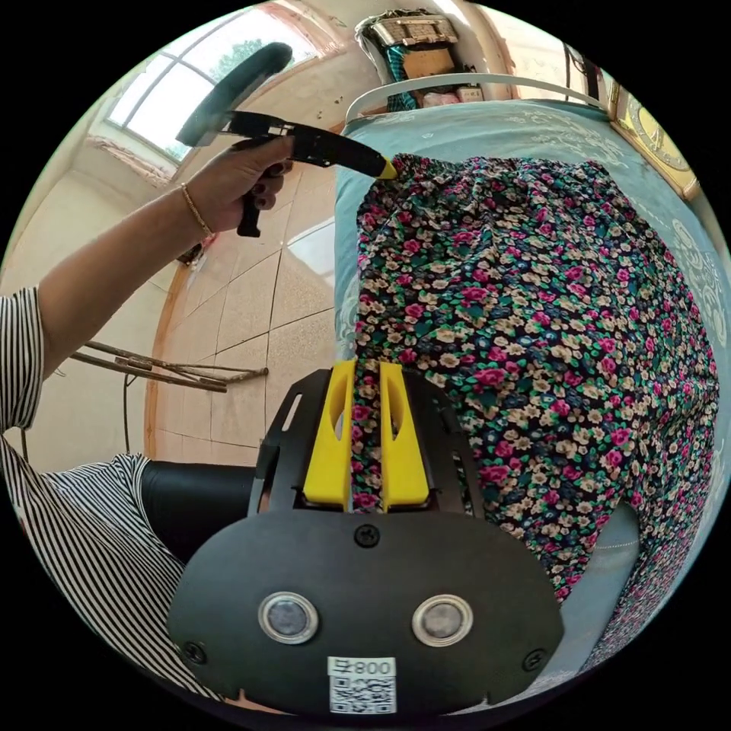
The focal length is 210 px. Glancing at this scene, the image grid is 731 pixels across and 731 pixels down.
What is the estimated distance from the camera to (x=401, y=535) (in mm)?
44

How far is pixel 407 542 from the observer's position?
0.139 ft

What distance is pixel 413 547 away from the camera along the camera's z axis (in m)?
0.041
